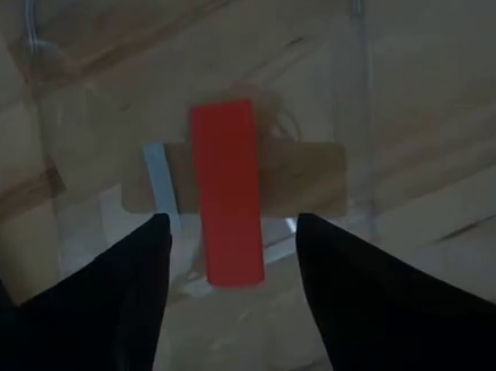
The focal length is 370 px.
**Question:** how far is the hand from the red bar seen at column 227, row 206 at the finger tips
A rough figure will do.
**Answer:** Approximately 4 centimetres.

